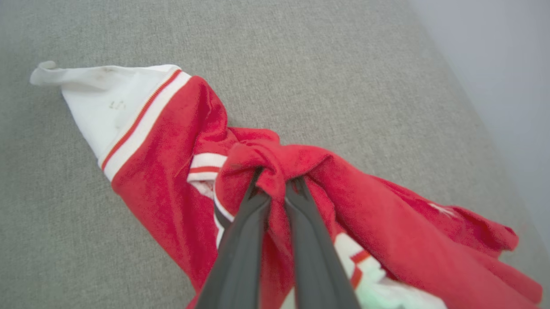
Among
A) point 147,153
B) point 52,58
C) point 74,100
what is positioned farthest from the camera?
point 52,58

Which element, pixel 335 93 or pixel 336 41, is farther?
pixel 336 41

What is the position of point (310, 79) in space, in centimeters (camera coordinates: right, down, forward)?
(3.4, -7.2, 20.6)

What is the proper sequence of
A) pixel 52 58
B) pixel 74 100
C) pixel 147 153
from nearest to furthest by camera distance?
pixel 147 153 → pixel 74 100 → pixel 52 58

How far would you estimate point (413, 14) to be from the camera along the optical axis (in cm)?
29.1

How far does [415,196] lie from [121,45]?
0.944ft

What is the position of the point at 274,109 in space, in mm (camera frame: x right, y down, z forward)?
(-1, -40, 189)

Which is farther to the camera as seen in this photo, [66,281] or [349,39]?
[349,39]

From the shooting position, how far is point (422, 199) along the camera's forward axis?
0.176 metres

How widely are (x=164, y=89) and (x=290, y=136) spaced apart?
0.098 meters

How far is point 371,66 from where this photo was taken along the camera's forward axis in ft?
0.749

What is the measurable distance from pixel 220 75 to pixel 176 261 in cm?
14.9

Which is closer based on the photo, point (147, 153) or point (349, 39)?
point (147, 153)

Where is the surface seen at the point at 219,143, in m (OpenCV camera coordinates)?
(-0.035, -0.007, 0.139)

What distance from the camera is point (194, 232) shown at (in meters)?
0.137

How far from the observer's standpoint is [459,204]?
0.638ft

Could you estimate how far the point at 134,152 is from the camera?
0.132 m

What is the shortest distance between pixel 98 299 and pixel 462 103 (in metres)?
0.392

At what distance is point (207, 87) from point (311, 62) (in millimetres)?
119

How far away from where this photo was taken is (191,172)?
0.134 metres

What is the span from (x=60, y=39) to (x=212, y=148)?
0.657 feet

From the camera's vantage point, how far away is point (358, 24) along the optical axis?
248mm

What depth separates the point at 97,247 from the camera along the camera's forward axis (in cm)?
14.6
